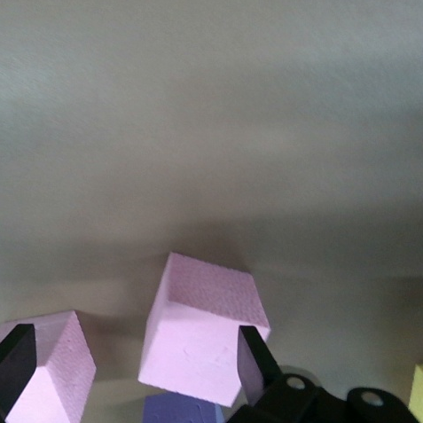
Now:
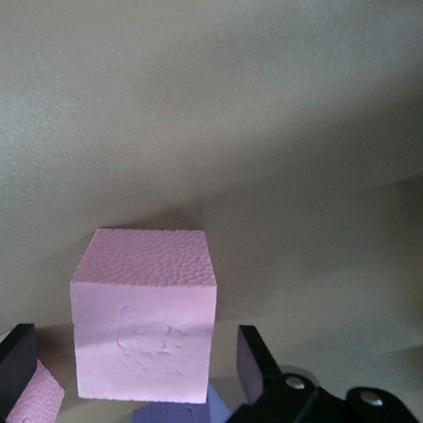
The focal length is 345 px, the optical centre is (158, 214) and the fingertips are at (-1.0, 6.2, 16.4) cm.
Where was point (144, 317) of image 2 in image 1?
[210, 337]
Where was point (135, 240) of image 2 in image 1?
[202, 272]
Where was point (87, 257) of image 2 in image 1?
[172, 279]
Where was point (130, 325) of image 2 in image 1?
[198, 340]
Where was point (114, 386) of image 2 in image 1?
[168, 379]
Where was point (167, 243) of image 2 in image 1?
[227, 280]
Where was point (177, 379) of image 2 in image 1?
[217, 385]
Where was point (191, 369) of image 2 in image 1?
[229, 381]
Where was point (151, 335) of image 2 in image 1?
[210, 350]
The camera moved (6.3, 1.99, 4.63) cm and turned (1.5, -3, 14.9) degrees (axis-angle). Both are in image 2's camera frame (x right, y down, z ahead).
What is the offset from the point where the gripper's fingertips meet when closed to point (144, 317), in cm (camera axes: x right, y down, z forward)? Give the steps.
In image 1: (210, 337)
Lens distortion: small
Corrected for the turn = (210, 337) rotated by (-1.5, 3, -14.9) degrees = (261, 328)
Disparity in x = 261 - 144 = 117 px
Pixels from centre = 261 - 158 = 103 px
Depth = (focal length * move right - pixels from centre * move ahead) / disparity = (345 * 6.3 - 103 * 4.63) / 117 = (2173.5 - 476.89) / 117 = 1696.61 / 117 = 14.5 cm
Right of the camera = (x - centre x) * depth / focal length = (144 - 158) * 14.5 / 345 = -0.6 cm
Down from the camera = (y - centre y) * depth / focal length = (317 - 214) * 14.5 / 345 = 4.3 cm
Offset = (right, down, depth) - fingertips = (-0.6, 4.3, 14.5) - (-1.0, 6.2, 16.4) = (0.4, -1.9, -1.9) cm
Between the fingers? no
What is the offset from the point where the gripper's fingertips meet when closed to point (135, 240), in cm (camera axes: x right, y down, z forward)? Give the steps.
In image 1: (202, 272)
Lens distortion: small
Corrected for the turn = (202, 272) rotated by (-1.5, 3, -14.9) degrees = (235, 266)
Disparity in x = 235 - 135 = 100 px
Pixels from centre = 235 - 158 = 77 px
Depth = (focal length * move right - pixels from centre * move ahead) / disparity = (345 * 6.3 - 77 * 4.63) / 100 = (2173.5 - 356.51) / 100 = 1816.99 / 100 = 18.2 cm
Right of the camera = (x - centre x) * depth / focal length = (135 - 158) * 18.2 / 345 = -1.2 cm
Down from the camera = (y - centre y) * depth / focal length = (240 - 214) * 18.2 / 345 = 1.4 cm
Offset = (right, down, depth) - fingertips = (-1.2, 1.4, 18.2) - (-1.0, 6.2, 16.4) = (-0.2, -4.8, 1.8) cm
Between the fingers? no
